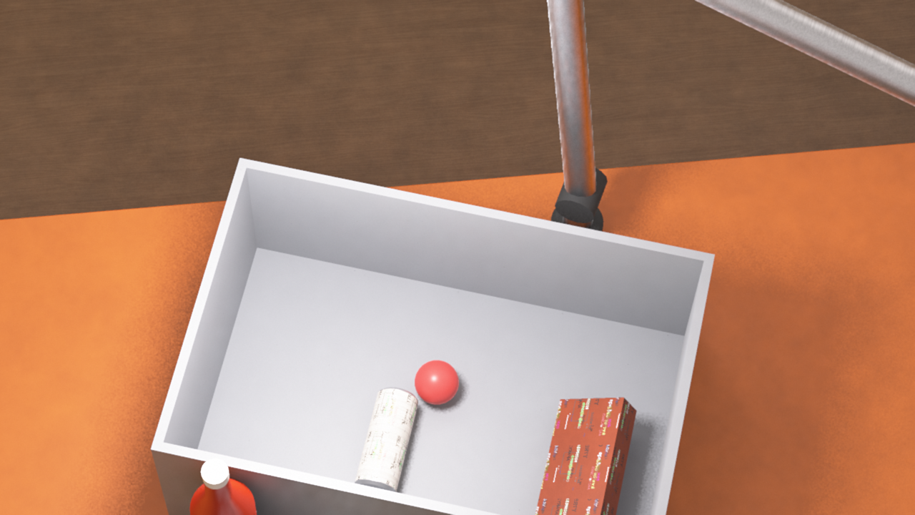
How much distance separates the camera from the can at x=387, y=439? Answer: It's roughly 2.79 metres from the lens.
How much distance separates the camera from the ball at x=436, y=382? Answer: It's roughly 2.83 metres from the lens.
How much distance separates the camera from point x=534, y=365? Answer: It's roughly 2.90 metres from the lens.
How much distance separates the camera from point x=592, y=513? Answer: It's roughly 2.73 metres from the lens.
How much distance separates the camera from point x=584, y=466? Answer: It's roughly 2.77 metres from the lens.
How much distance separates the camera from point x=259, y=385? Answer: It's roughly 2.88 metres from the lens.
